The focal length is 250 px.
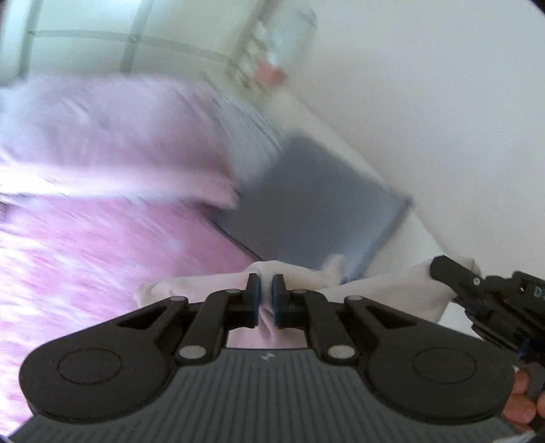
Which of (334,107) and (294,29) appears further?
(294,29)

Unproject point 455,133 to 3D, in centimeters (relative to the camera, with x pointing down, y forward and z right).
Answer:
(-27.8, 63.8, 63.2)

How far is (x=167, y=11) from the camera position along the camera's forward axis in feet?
4.032

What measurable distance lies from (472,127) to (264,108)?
0.890 meters

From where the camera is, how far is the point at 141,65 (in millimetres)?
1469

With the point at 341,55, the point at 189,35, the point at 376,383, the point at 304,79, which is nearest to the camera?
the point at 376,383

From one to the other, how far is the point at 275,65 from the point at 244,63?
303 millimetres

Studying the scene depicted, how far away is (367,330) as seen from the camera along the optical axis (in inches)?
2.77

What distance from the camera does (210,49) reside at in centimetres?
159.8

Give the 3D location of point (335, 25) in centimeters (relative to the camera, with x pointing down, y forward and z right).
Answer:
(-98.6, 99.5, 35.5)

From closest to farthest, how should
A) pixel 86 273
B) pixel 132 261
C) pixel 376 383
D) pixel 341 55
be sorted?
pixel 376 383
pixel 86 273
pixel 132 261
pixel 341 55

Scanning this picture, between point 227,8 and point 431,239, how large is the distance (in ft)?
6.337

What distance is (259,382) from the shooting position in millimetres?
50

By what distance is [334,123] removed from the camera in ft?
3.425

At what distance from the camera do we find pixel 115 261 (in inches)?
20.13

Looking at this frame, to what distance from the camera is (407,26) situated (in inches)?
27.92

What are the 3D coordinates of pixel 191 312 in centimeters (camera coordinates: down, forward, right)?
(3.6, 8.9, -2.8)

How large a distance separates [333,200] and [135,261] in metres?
0.523

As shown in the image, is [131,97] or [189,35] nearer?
[131,97]

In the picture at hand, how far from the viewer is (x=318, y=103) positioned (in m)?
1.110

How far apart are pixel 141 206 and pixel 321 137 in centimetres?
67.4

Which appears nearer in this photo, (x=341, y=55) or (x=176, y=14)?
(x=341, y=55)

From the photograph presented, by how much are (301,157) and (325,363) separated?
26.92 inches
